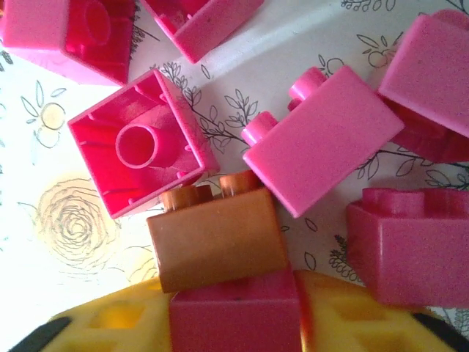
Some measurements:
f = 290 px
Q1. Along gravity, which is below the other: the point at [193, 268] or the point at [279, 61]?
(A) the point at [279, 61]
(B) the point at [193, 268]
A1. A

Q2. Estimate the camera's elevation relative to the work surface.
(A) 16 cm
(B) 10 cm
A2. B

